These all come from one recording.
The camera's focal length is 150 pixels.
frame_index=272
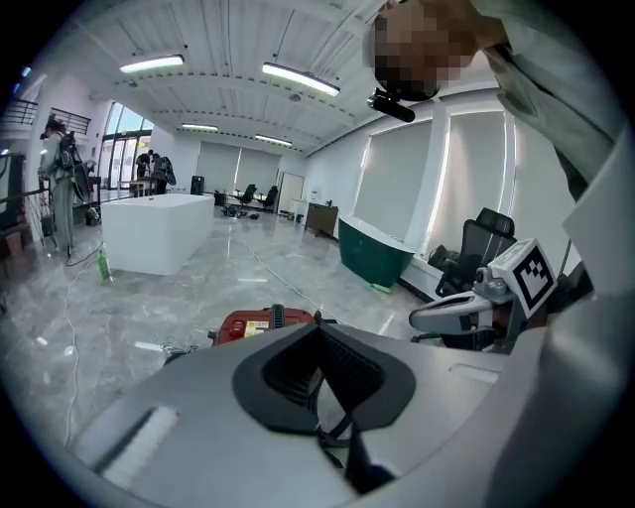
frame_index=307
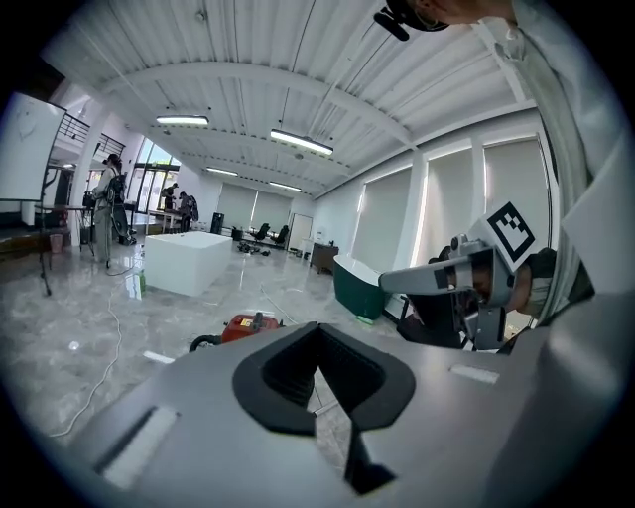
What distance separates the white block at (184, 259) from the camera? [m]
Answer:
1.29 m
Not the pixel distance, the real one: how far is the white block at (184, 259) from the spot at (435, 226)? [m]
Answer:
3.16 m
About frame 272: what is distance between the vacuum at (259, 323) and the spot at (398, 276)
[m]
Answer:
1.74 m
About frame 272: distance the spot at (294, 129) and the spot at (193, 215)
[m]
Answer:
4.42 m
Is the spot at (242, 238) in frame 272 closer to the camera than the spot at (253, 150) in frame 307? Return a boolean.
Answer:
true
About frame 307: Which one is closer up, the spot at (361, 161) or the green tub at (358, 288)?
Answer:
the green tub at (358, 288)
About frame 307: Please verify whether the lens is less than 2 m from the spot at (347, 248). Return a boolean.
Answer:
false
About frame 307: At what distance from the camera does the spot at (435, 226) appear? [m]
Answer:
1.78 m
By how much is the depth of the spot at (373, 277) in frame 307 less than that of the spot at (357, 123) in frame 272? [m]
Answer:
0.40 m
